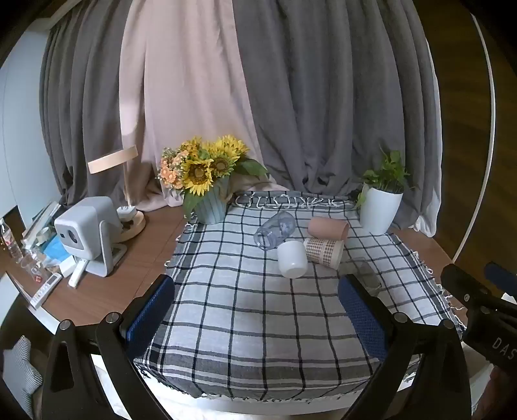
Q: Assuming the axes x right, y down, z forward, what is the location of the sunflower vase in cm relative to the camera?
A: -13.9, -3.6, 59.2
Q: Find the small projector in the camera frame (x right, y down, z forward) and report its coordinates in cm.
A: -39.8, 3.3, 33.6
